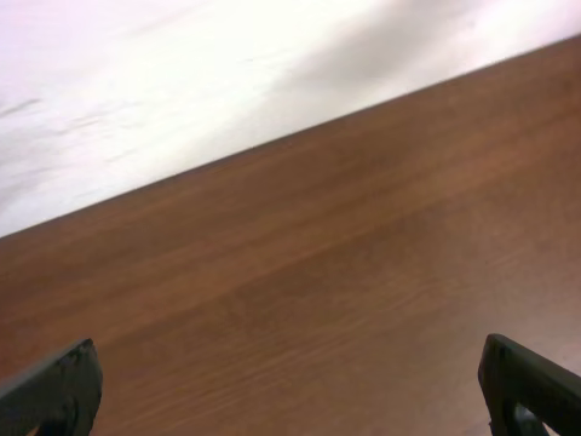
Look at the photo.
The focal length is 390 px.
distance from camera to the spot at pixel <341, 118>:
49.8 cm.
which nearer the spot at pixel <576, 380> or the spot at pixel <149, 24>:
The spot at pixel <576, 380>.
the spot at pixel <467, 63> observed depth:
51.6 cm.
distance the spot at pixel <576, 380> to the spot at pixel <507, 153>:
49.5 cm.
